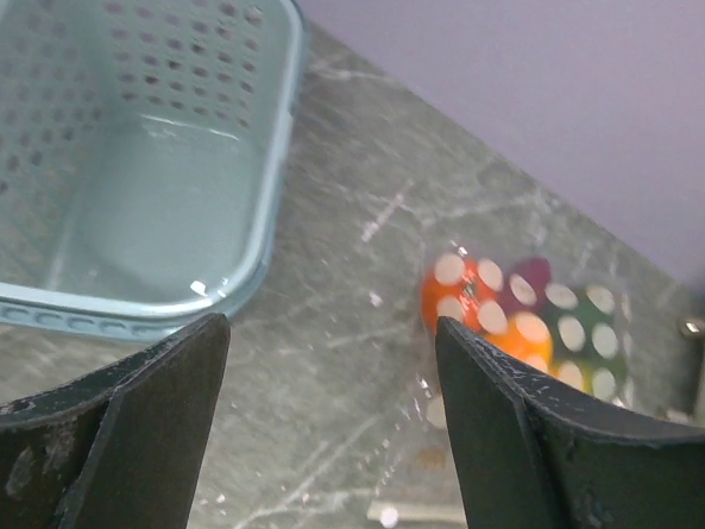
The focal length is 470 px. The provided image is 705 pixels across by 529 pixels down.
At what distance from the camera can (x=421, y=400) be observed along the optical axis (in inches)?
17.08

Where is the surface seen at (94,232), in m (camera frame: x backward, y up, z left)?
(-0.421, 0.029, 0.236)

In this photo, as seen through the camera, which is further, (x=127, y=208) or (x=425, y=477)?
(x=127, y=208)

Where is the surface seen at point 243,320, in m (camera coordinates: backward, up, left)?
(-0.422, -0.051, 0.099)

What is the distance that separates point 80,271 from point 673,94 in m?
0.563

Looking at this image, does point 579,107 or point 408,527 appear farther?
point 579,107

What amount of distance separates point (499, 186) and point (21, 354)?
0.516 metres

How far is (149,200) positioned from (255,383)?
0.204 m

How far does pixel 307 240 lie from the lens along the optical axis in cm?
47.2

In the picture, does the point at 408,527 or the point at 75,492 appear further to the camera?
the point at 408,527

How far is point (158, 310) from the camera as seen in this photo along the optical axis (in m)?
0.240

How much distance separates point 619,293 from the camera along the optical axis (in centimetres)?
45.9

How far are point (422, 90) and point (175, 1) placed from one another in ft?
1.043

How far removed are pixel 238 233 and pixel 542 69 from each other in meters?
0.355

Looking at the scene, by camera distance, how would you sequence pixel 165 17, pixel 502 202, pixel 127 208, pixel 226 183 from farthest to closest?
pixel 502 202 → pixel 226 183 → pixel 127 208 → pixel 165 17

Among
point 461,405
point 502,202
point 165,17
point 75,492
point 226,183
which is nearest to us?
point 75,492

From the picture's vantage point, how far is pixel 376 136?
0.550 m

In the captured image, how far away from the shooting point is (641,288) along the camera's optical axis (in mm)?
559

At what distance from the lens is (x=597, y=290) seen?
0.451 m

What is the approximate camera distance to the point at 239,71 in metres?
0.423

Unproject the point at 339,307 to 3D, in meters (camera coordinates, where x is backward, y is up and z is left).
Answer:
(-0.451, -0.042, 0.013)

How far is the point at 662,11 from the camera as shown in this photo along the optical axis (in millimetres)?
391

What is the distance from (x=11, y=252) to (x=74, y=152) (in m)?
0.111
